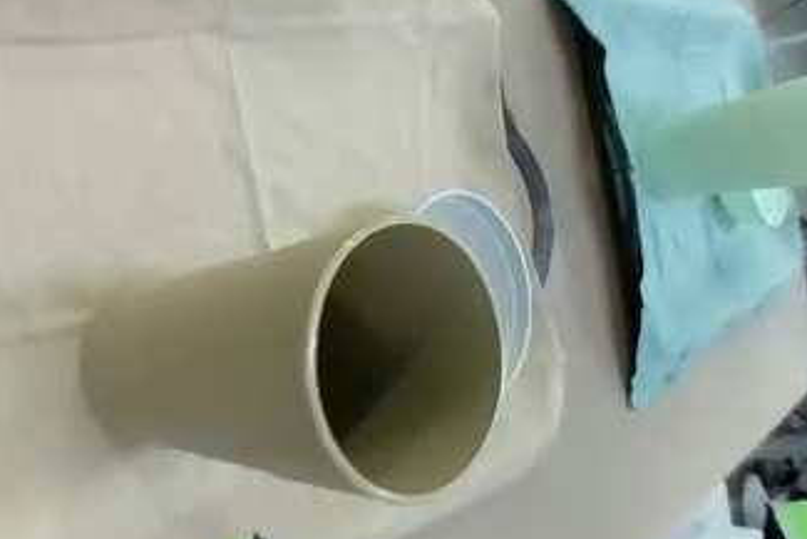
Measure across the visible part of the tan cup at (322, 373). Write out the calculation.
Real size ≈ 7.6 cm
Edge pixels: (282, 250), (362, 495)
Apparent size = √((362 − 282)² + (495 − 250)²) = 258 px
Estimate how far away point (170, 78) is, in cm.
39.5
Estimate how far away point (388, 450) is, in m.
0.302
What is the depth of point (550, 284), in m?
0.623
